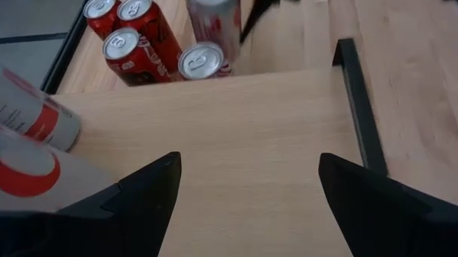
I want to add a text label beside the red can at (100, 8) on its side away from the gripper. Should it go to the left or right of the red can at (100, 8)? Left
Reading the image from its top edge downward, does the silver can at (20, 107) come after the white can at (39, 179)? No
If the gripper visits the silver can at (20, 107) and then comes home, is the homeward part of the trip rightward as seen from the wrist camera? Yes
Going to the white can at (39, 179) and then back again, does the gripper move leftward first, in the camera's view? Yes
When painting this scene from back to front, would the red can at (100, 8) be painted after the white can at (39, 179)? No
